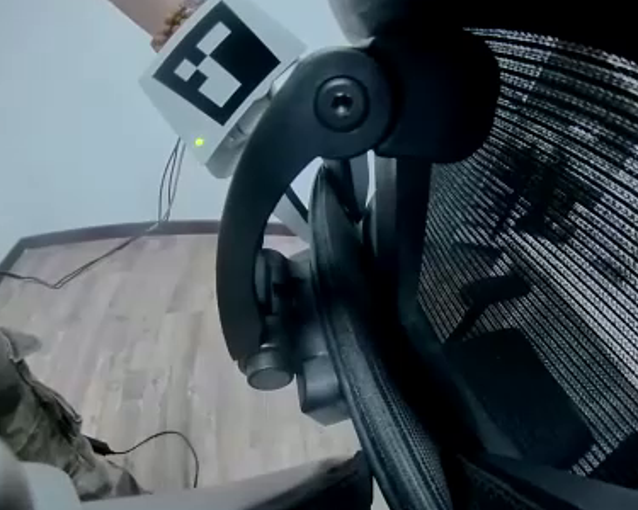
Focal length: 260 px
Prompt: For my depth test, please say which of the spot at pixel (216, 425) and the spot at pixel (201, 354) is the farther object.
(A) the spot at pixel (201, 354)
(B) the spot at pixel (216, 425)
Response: A

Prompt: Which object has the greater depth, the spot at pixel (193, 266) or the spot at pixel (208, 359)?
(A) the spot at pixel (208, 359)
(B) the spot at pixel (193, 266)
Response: B

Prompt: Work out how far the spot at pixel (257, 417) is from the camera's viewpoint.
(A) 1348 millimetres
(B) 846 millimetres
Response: B

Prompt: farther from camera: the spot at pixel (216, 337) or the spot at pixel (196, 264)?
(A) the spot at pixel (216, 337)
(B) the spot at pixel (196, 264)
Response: B

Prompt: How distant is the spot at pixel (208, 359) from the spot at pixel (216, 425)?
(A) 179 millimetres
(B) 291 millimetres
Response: B

